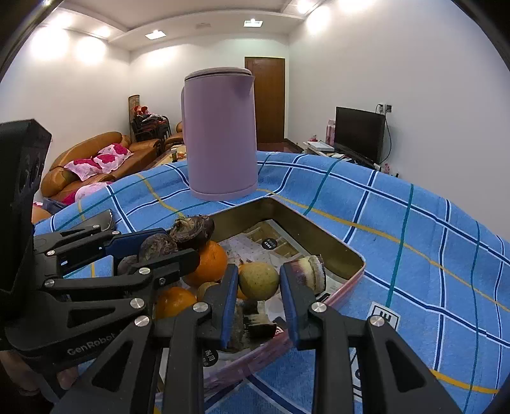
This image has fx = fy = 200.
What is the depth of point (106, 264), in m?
0.192
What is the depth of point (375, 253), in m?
0.216
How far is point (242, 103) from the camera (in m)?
0.271
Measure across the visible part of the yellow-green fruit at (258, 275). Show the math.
Actual size ≈ 2.5 cm
Edge pixels: (258, 261), (259, 301)
Apparent size = sqrt((259 - 258)^2 + (301 - 261)^2) = 40 px
